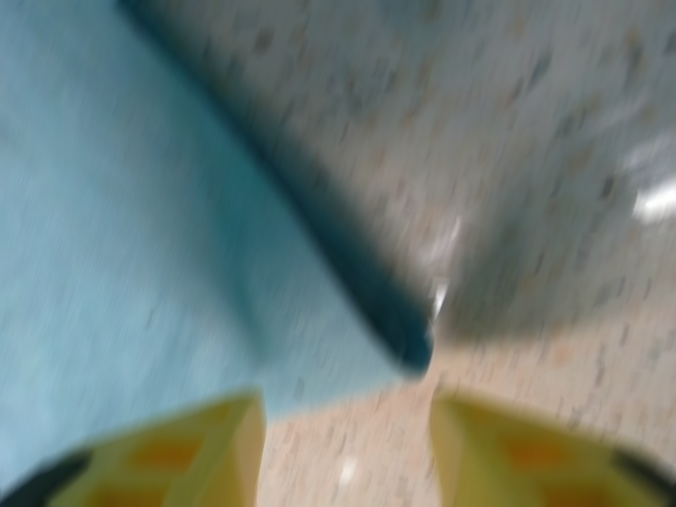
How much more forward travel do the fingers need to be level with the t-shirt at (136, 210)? Along the tool axis, the t-shirt at (136, 210) sits beyond the tool tip by 20 millimeters.
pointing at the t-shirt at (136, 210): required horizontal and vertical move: The alignment correction needed for the t-shirt at (136, 210) in the gripper's frame is 47 millimeters to the left and 41 millimeters up.
